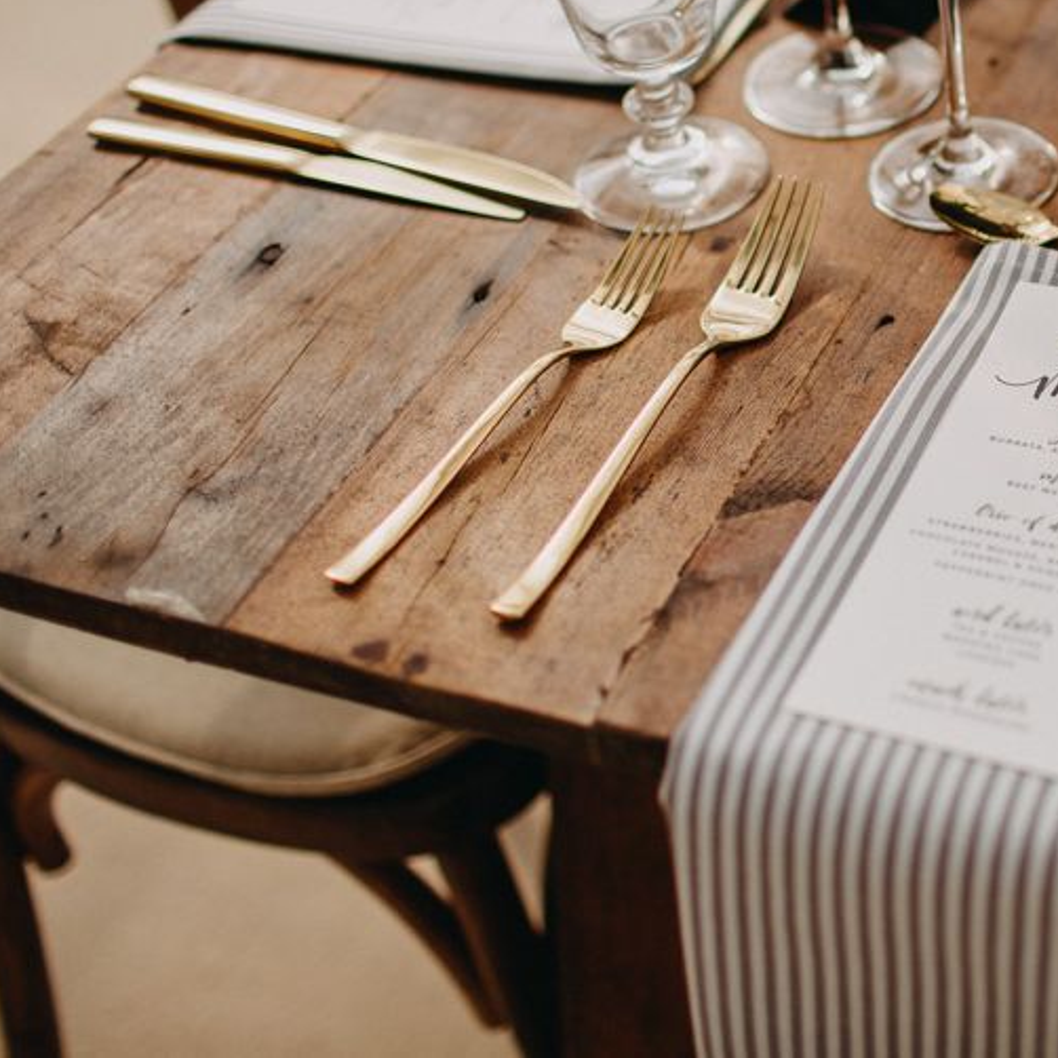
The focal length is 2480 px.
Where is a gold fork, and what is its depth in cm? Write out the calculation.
Location: (723, 327)
Edges: (504, 618), (816, 188)
Span in pixels = √((816 − 504)² + (618 − 188)²) = 531 px
Real span ≈ 16.8 cm
Distance = focal length × real span ÷ span in pixels = 2480 × 16.8 ÷ 531 = 78.5 cm
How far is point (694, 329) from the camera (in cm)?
78.3
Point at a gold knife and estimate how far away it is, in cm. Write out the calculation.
Location: (363, 144)
Edges: (127, 85), (578, 199)
Span in pixels = √((578 − 127)² + (199 − 85)²) = 465 px
Real span ≈ 16.4 cm
Distance = focal length × real span ÷ span in pixels = 2480 × 16.4 ÷ 465 = 87.5 cm
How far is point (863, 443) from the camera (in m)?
0.722
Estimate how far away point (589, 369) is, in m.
0.771
